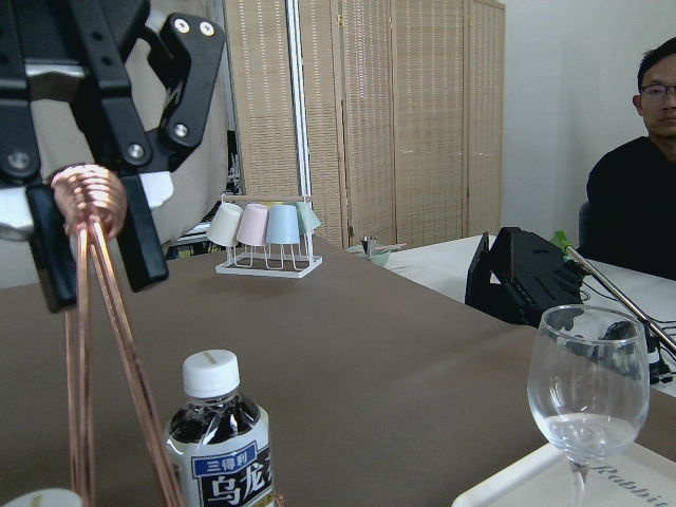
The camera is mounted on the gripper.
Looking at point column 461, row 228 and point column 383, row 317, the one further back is point column 461, row 228.
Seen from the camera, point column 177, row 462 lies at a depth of 0.8 feet.
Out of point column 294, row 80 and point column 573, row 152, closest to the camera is point column 294, row 80.
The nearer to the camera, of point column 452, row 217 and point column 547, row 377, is point column 547, row 377.
